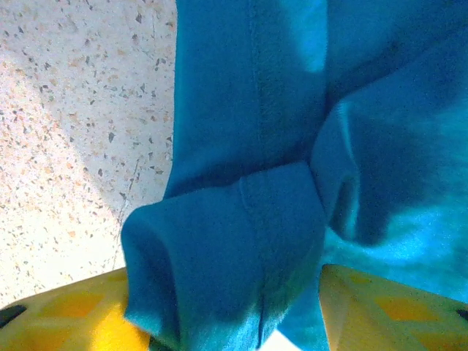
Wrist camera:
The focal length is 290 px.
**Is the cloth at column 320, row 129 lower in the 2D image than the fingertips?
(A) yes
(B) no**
(B) no

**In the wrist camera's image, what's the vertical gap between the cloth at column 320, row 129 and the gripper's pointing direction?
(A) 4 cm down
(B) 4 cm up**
(B) 4 cm up

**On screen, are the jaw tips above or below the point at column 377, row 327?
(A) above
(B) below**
(A) above

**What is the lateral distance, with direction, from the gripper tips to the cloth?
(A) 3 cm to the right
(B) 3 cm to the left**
(A) 3 cm to the right

